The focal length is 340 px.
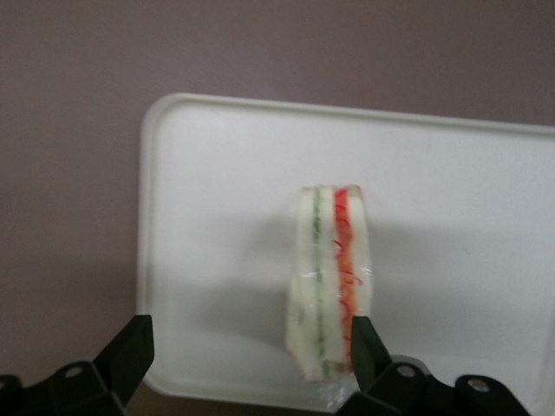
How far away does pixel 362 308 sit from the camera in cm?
22.3

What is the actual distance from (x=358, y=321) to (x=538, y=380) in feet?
0.93

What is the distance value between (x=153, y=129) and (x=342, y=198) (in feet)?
0.56

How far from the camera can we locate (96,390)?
9.5 centimetres

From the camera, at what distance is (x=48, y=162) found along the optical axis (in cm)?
29.5

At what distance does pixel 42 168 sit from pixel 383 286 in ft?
1.05

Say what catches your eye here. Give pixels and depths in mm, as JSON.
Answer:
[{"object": "sandwich", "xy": [331, 277], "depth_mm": 231}]

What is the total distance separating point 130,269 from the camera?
30.6 cm

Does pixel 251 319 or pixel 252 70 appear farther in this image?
pixel 251 319

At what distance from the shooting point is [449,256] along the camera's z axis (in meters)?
0.29

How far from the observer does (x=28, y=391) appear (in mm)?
103

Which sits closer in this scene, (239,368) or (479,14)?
(479,14)

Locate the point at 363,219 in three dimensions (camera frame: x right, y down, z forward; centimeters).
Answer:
(6.2, 0.5, 25.0)

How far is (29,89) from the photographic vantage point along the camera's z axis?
0.941 feet

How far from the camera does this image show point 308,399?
0.32m

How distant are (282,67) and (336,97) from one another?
5.1cm

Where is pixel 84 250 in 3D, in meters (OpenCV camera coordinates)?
(-0.178, 0.035, 0.306)
